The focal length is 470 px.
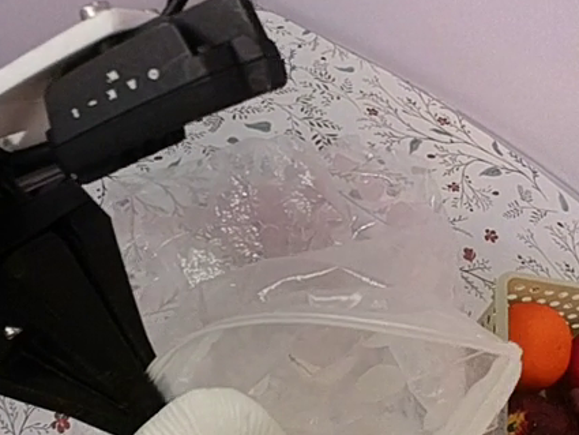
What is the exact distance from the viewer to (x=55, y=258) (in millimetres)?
115

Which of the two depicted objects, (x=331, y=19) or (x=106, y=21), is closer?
(x=106, y=21)

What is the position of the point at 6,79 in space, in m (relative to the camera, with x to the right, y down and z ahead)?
(-0.062, -0.031, 0.086)

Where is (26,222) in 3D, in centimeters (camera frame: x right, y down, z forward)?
(-7.1, 0.1, 11.2)

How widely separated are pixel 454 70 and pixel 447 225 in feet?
0.764

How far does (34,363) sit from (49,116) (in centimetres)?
8.7

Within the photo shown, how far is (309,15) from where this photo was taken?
0.686 metres

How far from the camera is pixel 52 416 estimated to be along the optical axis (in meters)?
0.334

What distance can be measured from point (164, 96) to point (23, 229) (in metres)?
0.059

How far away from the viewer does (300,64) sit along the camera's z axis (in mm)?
624

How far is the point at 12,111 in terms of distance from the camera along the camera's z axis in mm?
99

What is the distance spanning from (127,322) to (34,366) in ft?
0.124

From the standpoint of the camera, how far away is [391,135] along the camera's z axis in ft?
1.792

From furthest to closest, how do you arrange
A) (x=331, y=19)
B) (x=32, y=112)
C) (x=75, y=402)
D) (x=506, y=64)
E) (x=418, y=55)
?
1. (x=331, y=19)
2. (x=418, y=55)
3. (x=506, y=64)
4. (x=75, y=402)
5. (x=32, y=112)

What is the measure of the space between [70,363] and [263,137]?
1.398 feet

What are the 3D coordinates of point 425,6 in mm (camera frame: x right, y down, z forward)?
(178, -271, 540)

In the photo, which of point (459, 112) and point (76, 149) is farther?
point (459, 112)

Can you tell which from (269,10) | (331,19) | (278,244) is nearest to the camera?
(278,244)

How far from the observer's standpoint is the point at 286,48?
0.649 metres

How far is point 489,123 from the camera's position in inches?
22.71

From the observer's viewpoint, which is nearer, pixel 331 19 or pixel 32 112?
pixel 32 112

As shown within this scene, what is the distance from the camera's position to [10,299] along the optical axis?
0.341ft

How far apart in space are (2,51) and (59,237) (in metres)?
0.513
